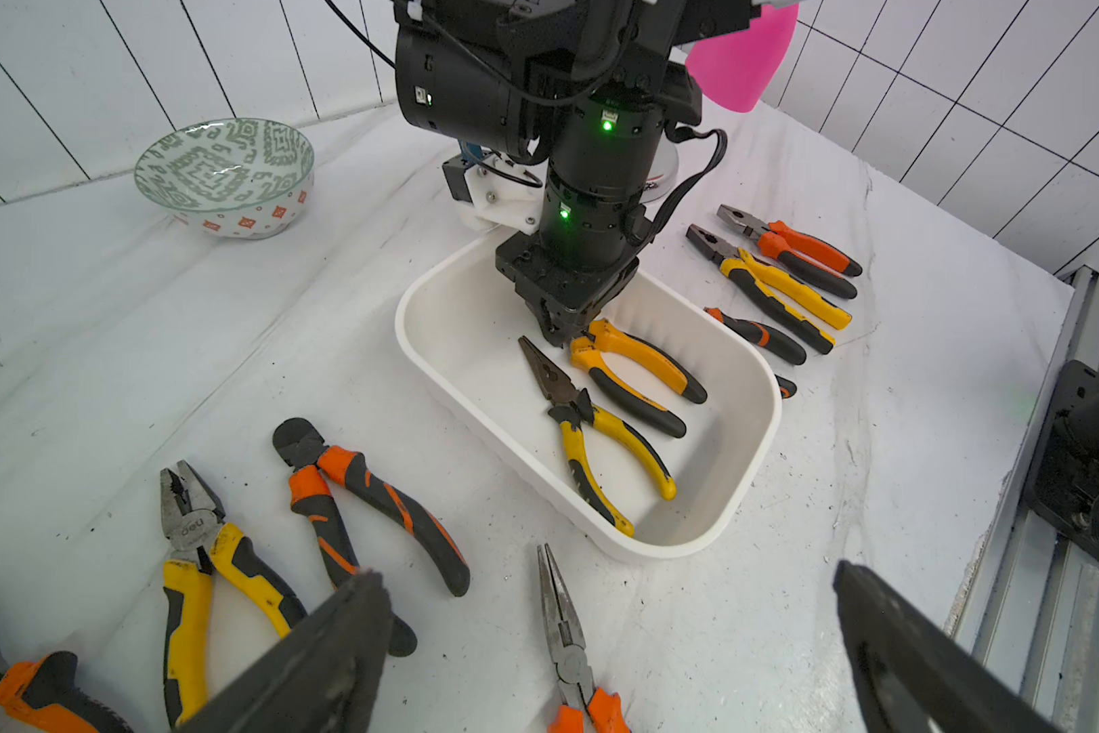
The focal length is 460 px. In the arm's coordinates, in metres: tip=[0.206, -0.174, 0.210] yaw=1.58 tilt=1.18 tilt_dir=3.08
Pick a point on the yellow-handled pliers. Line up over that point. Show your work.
Yellow-handled pliers: pixel (574, 409)
Where the gripper would land: (540, 679)
Error right in the picture ≈ 0.012 m
Error up in the picture ≈ 0.145 m
Picture right, in the arm's axes = (cos(yaw), sin(yaw)) = (cos(1.58), sin(1.58)) = (-0.009, 1.000)
Picture up, in the arm's axes = (-sin(yaw), cos(yaw)) = (-1.000, -0.009)
Move = error right · picture right + error up · picture up = 0.012 · (-0.009, 1.000) + 0.145 · (-1.000, -0.009) = (-0.145, 0.011) m
New position = tip + move = (0.206, -0.174) + (-0.145, 0.011) = (0.061, -0.163) m
Distance to move = √((-0.145)² + 0.011²) = 0.145 m
Already lined up (within 0.02 m)? 0.145 ≥ 0.02, so no
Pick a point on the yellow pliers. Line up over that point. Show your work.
Yellow pliers: pixel (606, 339)
Where the gripper would land: (540, 679)
Error right in the picture ≈ 0.034 m
Error up in the picture ≈ 0.199 m
Picture right, in the arm's axes = (cos(yaw), sin(yaw)) = (cos(1.58), sin(1.58)) = (-0.009, 1.000)
Picture up, in the arm's axes = (-sin(yaw), cos(yaw)) = (-1.000, -0.009)
Move = error right · picture right + error up · picture up = 0.034 · (-0.009, 1.000) + 0.199 · (-1.000, -0.009) = (-0.199, 0.032) m
New position = tip + move = (0.206, -0.174) + (-0.199, 0.032) = (0.007, -0.142) m
Distance to move = √((-0.199)² + 0.032²) = 0.202 m
Already lined up (within 0.02 m)? 0.202 ≥ 0.02, so no
